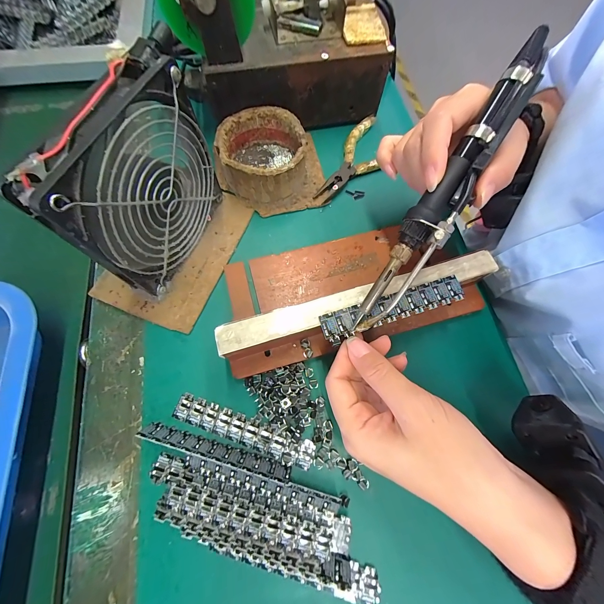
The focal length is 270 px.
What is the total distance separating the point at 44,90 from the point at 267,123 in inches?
11.53

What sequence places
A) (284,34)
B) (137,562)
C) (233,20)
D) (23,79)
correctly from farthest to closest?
(23,79)
(284,34)
(233,20)
(137,562)

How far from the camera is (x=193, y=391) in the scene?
20.9 centimetres

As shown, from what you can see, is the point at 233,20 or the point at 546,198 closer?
the point at 546,198

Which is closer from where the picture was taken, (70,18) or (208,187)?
(208,187)

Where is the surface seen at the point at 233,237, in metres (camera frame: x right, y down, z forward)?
(-0.065, -0.062, 0.256)

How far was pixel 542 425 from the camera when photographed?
157 millimetres

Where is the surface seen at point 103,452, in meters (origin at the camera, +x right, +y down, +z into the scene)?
(-0.147, 0.111, 0.197)

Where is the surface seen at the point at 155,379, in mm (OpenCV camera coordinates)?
(-117, 62, 213)

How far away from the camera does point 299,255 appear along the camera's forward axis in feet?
0.81

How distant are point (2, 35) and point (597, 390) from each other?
71.9 centimetres

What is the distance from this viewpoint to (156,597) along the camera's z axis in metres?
0.17

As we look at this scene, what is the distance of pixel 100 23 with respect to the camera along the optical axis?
13.32 inches

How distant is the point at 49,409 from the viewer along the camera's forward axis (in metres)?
0.21

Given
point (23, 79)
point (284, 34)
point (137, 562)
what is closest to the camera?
point (137, 562)

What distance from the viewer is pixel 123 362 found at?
0.717ft

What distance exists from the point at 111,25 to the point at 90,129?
0.37 meters

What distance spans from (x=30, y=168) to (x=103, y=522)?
0.22 metres

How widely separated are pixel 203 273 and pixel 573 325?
27.1 cm

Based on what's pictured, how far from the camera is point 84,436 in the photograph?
19.9 centimetres

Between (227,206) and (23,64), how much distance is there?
304 mm

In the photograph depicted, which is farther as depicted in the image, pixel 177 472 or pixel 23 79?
pixel 23 79

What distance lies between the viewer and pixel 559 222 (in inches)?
7.12
